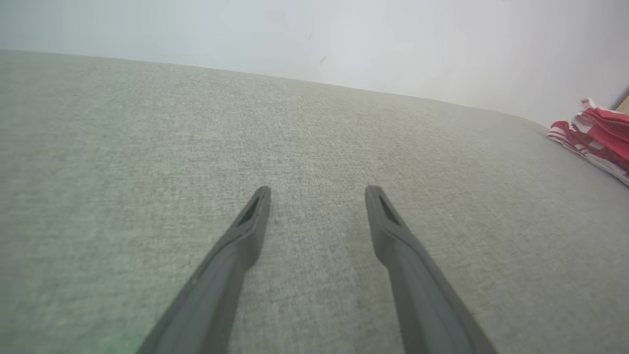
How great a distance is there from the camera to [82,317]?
64 millimetres

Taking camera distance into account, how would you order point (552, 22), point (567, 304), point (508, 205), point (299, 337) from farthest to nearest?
point (552, 22) → point (508, 205) → point (567, 304) → point (299, 337)

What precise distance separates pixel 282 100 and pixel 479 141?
0.203m

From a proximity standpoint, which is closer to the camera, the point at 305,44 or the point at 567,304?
the point at 567,304

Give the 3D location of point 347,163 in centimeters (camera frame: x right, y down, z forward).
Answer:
(2.0, -1.4, 14.8)

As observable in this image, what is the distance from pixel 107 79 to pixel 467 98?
2.419ft

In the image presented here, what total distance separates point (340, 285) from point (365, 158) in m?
0.093

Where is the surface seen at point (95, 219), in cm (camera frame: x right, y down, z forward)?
(-8.0, 1.2, 8.4)

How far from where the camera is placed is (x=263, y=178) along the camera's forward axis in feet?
0.388

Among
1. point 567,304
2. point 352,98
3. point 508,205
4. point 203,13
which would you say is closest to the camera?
point 567,304

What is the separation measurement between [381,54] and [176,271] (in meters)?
0.538

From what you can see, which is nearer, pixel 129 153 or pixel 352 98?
pixel 129 153

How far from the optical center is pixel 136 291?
71 mm

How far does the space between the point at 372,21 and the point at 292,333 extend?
0.525 m

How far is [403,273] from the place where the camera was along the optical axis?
70mm

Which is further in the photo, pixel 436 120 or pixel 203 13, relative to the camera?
pixel 203 13

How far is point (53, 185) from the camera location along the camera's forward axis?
8.9 cm

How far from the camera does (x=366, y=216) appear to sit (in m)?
0.117

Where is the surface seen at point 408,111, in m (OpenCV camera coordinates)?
(0.100, -0.082, 0.256)

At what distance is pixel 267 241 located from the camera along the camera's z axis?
3.71 inches

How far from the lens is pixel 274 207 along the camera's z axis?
0.350 feet

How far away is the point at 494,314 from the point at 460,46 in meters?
0.621

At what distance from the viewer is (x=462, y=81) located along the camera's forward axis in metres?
0.587
